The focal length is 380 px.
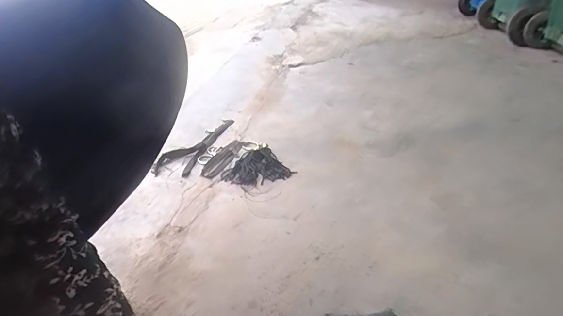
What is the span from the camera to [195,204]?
2.425ft

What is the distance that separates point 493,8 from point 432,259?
1891mm

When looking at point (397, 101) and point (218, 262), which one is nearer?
point (218, 262)

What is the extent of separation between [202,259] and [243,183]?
220 millimetres

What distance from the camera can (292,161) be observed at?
0.911 meters

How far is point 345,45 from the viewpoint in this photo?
64.15 inches

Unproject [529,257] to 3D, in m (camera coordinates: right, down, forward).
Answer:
(0.421, 0.170, 0.651)

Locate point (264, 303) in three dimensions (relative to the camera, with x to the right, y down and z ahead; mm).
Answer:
(-23, 203, 533)

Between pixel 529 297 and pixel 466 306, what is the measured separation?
0.088 m

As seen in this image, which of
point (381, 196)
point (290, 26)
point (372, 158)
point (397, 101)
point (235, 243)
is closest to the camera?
point (235, 243)

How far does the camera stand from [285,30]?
226.3cm

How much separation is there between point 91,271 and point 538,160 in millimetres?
892

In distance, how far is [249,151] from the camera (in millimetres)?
920

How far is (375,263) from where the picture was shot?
59.9 centimetres

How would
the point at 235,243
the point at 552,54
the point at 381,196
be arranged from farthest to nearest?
the point at 552,54
the point at 381,196
the point at 235,243

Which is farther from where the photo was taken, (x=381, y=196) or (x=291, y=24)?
(x=291, y=24)

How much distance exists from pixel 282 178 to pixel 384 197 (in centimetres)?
21.7

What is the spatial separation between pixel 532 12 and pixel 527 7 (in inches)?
2.08

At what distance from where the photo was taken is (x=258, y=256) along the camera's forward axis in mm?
621

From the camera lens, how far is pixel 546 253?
0.652 metres

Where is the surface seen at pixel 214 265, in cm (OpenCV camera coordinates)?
(-10.6, 17.1, 60.7)

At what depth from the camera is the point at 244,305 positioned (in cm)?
53.3

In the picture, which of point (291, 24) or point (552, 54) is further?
point (291, 24)
